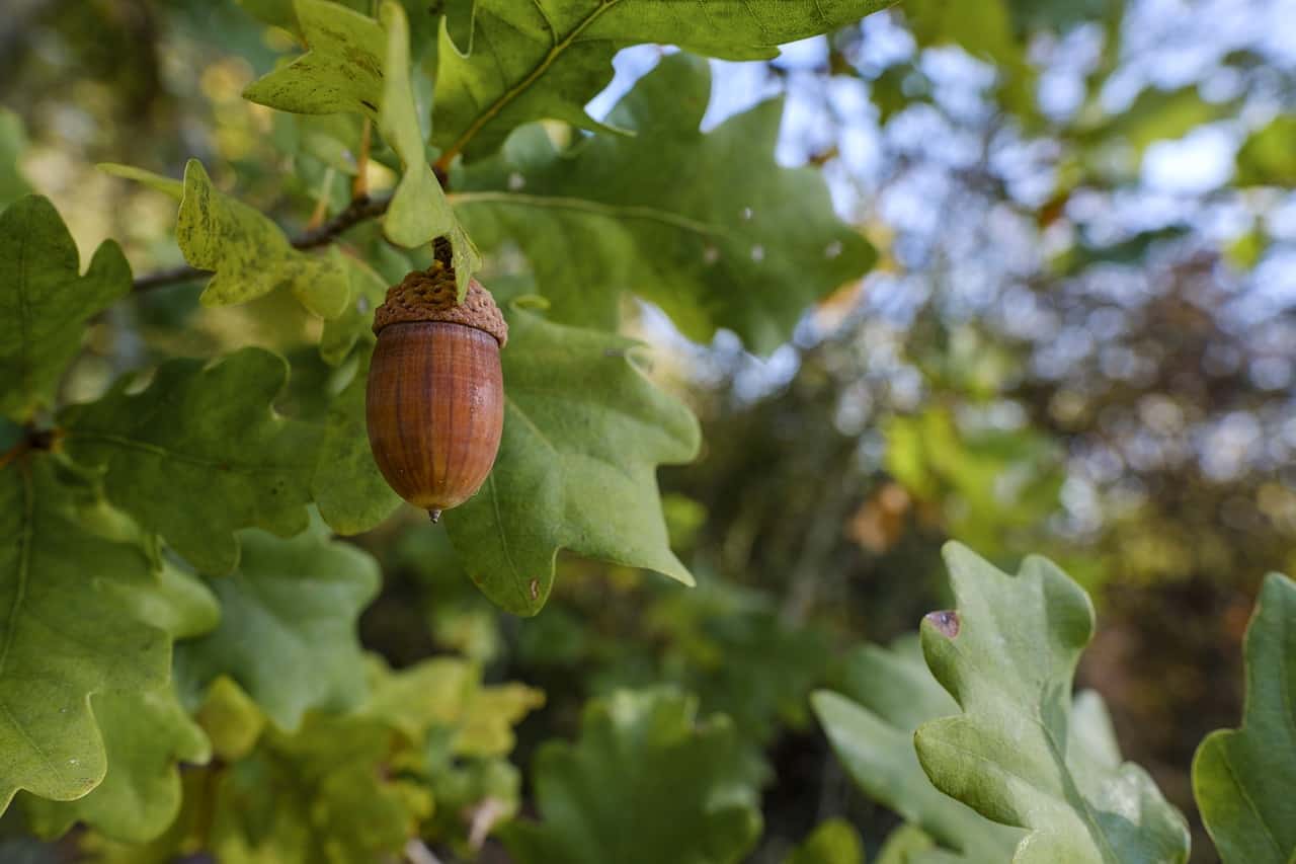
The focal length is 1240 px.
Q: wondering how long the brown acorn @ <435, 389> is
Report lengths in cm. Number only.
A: 3.0
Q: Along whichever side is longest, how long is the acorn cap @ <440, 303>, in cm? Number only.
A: 1.4
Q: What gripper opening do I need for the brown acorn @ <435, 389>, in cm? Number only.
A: 1.5
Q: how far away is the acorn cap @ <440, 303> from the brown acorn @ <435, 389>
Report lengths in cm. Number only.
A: 1.1
